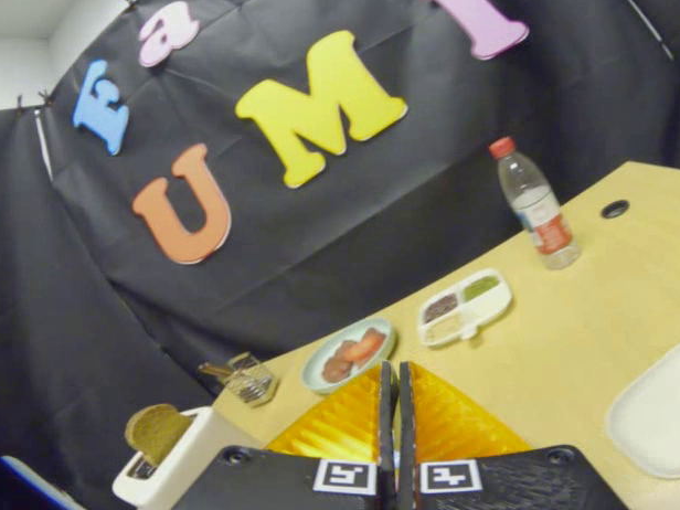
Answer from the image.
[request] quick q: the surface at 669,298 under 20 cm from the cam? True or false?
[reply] false
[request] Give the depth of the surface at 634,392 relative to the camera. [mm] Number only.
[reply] 194
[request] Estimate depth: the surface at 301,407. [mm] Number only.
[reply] 591
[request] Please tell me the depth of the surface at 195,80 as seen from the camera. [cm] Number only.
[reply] 82.7
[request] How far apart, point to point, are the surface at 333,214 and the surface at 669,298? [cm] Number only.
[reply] 74.5
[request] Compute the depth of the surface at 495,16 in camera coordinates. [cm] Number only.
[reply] 62.1
